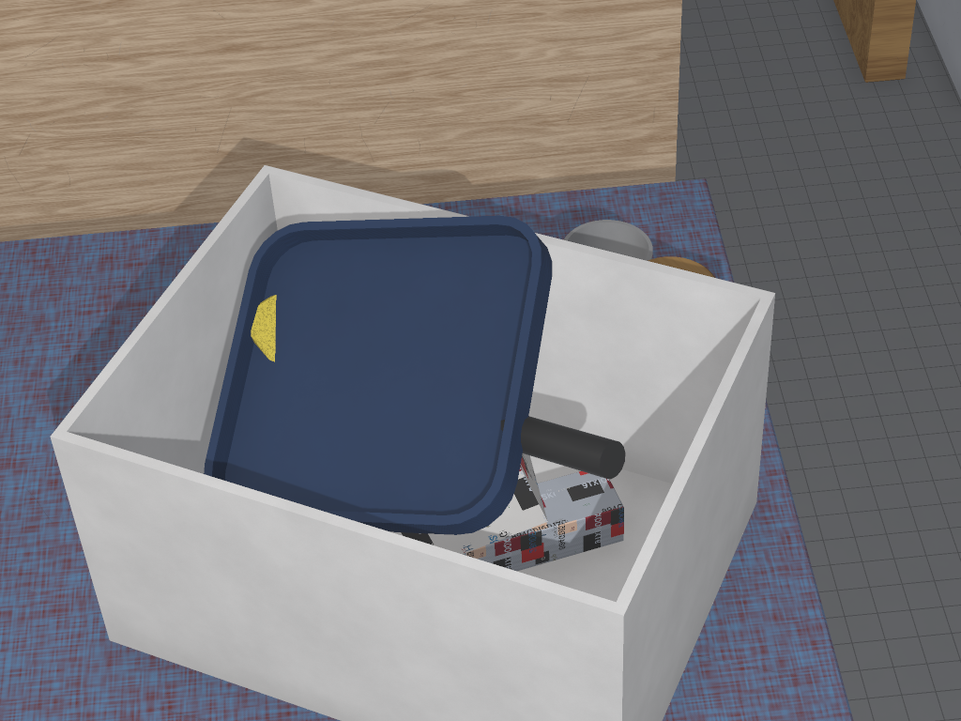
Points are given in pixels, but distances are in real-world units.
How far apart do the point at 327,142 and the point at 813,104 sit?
1556mm

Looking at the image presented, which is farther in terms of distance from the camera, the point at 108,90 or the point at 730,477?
the point at 108,90

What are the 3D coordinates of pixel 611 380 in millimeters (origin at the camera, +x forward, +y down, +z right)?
(1447, 15, 98)

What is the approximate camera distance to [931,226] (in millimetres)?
3079

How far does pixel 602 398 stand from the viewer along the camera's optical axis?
1.465 metres

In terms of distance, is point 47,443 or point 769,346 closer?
point 769,346

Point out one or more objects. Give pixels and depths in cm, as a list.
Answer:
- tray (388,370): 132.3 cm

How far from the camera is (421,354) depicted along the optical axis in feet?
4.320

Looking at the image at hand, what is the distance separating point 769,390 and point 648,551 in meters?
1.697

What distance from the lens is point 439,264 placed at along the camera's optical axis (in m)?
1.340

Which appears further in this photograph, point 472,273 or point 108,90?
point 108,90

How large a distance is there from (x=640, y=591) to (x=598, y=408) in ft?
1.069

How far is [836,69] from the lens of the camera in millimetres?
3386

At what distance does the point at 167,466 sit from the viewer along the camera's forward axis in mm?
1239

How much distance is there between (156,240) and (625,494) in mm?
516

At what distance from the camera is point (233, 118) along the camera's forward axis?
1928 mm

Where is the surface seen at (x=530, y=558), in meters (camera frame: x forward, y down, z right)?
(1.437, 0.147, 0.037)

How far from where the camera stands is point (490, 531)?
136.0cm
